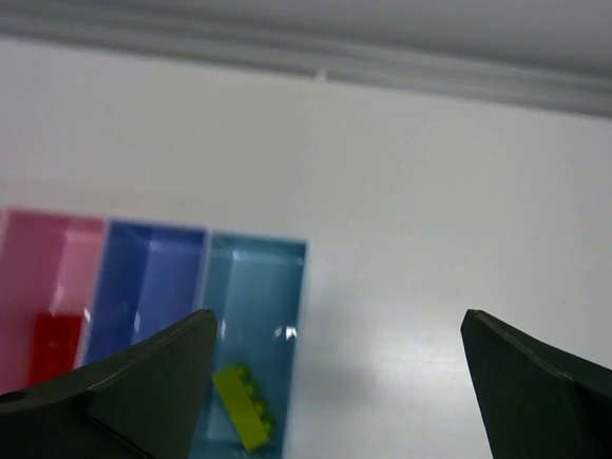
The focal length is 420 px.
<question>Starting from the middle of the photo, should the arm slide left or right to touch the narrow pink container seen at [50, 252]?</question>
<answer>left</answer>
<question>Suppose a robot must pull the narrow pink container seen at [50, 252], not push it, so it ends up further off-centre in the image. Which side of the narrow pink container seen at [50, 252] should the gripper hold, right or left?</question>
<answer>left</answer>
